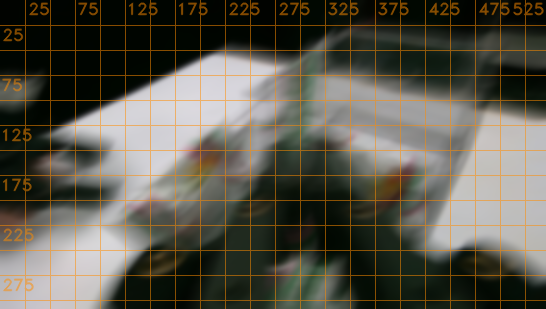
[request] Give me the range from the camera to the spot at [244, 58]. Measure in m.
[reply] 0.569 meters
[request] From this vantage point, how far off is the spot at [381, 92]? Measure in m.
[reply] 0.363 meters
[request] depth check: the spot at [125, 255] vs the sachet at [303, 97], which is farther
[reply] the spot at [125, 255]
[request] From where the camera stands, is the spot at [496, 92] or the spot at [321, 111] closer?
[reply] the spot at [321, 111]
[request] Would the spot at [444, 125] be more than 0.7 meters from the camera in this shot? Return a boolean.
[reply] false
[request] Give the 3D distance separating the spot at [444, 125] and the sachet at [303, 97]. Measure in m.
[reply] 0.308 meters
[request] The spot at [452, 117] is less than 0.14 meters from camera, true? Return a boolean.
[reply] false
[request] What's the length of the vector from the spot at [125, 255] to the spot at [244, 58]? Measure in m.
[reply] 0.437 meters
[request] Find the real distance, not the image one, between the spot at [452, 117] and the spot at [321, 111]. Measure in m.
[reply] 0.216 meters
